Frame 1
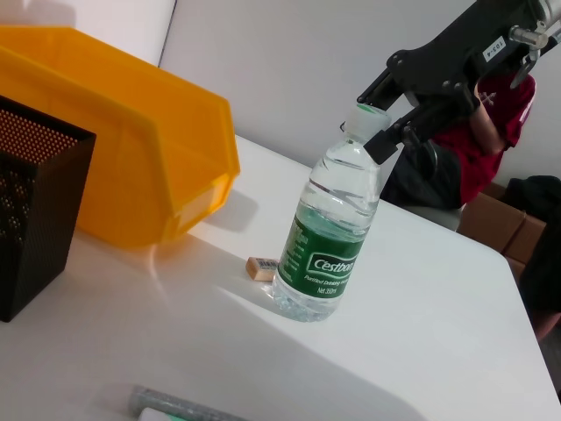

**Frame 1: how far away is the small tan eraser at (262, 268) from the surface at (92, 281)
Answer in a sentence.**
The 3D distance between the surface at (92, 281) and the small tan eraser at (262, 268) comes to 0.144 metres.

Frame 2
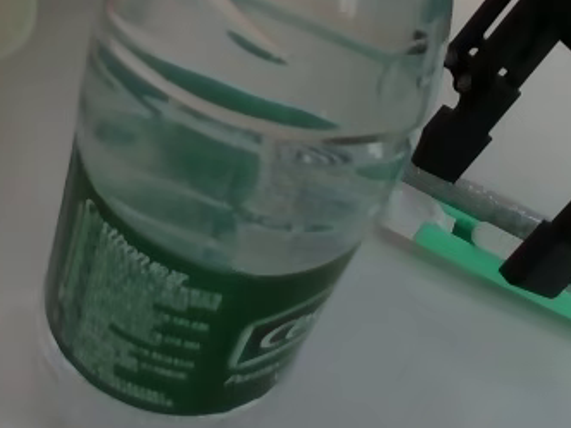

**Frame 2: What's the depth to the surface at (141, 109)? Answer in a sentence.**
Along the camera's viewing axis, the surface at (141, 109) is 0.165 metres out.

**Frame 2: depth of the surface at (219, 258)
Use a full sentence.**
The distance from the camera to the surface at (219, 258) comes out to 0.178 metres.

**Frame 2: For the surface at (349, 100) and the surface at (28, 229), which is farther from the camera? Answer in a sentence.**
Comparing the surface at (28, 229) and the surface at (349, 100), the more distant object is the surface at (28, 229).

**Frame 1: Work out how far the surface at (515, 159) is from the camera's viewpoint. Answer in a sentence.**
The surface at (515, 159) has a depth from the camera of 2.700 metres.

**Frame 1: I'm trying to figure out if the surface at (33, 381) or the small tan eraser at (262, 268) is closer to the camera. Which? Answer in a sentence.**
Comparing the surface at (33, 381) and the small tan eraser at (262, 268), the smaller distance from the camera belongs to the surface at (33, 381).

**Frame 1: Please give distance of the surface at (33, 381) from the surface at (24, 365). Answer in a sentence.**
The Euclidean distance from the surface at (33, 381) to the surface at (24, 365) measures 0.013 metres.

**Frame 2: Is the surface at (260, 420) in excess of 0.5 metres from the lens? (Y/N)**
N

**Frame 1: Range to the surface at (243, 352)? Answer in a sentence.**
Looking through the camera, the surface at (243, 352) is about 0.381 metres away.

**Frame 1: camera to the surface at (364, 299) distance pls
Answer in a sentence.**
The estimated depth of the surface at (364, 299) from the camera is 0.512 metres.

